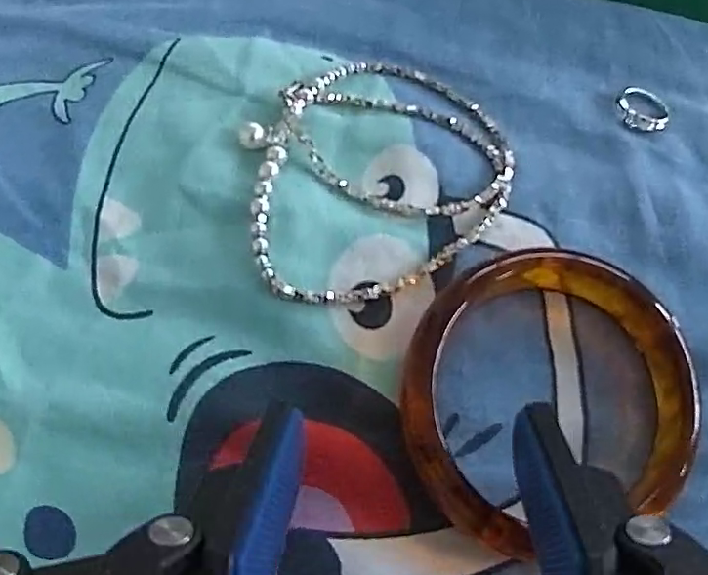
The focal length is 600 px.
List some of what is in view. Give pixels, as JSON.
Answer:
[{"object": "small silver ring", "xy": [643, 109]}, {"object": "silver beaded chain necklace", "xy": [389, 185]}, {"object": "translucent amber resin bangle", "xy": [671, 371]}]

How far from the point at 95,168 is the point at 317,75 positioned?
0.07m

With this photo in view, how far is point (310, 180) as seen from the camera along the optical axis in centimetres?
15.9

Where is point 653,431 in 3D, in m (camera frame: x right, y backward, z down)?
(0.074, -0.134, 0.037)

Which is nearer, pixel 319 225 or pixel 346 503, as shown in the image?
pixel 346 503

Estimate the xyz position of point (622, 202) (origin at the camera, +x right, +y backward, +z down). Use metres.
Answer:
(0.078, -0.162, -0.025)

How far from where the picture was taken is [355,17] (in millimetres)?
190

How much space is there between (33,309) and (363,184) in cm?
9.5

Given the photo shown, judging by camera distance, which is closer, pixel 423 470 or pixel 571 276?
pixel 423 470

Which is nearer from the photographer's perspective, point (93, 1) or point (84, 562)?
point (84, 562)

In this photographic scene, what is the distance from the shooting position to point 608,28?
0.20m

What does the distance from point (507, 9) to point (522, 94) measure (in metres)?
0.04

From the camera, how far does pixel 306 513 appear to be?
4.92 inches

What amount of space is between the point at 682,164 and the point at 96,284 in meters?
0.18

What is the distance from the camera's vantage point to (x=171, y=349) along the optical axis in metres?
0.14

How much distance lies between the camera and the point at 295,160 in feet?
0.53

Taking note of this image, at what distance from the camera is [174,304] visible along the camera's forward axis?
14.5 centimetres

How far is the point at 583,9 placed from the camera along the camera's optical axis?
20.2 centimetres
